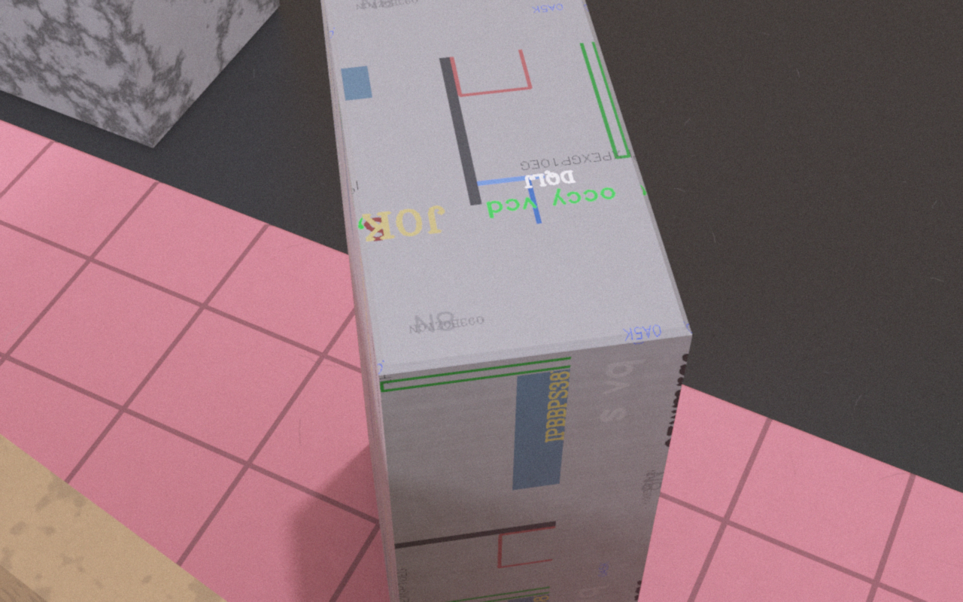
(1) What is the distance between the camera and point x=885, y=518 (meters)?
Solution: 0.339 metres.
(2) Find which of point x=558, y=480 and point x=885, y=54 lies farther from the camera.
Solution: Point x=885, y=54.
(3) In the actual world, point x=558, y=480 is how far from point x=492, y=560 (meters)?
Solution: 0.022 metres.
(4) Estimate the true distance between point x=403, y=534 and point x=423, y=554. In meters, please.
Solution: 0.007 metres.
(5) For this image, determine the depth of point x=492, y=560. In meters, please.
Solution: 0.204 metres.
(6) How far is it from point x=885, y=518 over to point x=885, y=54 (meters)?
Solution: 1.393 metres.
